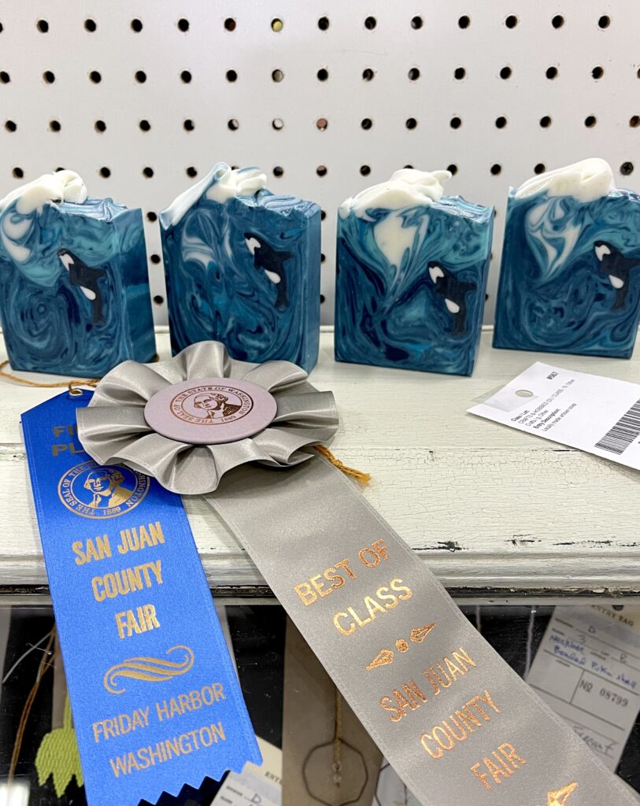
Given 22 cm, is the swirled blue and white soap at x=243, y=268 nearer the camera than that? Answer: no
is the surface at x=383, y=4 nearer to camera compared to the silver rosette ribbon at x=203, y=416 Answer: no
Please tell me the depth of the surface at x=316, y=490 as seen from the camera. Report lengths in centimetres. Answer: Roughly 32 cm.
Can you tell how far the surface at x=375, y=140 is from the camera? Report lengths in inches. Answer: 17 in, roughly.
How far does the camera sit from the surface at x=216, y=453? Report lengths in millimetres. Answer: About 317 mm from the camera.
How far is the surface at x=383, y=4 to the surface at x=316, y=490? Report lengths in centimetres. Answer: I get 22 cm.
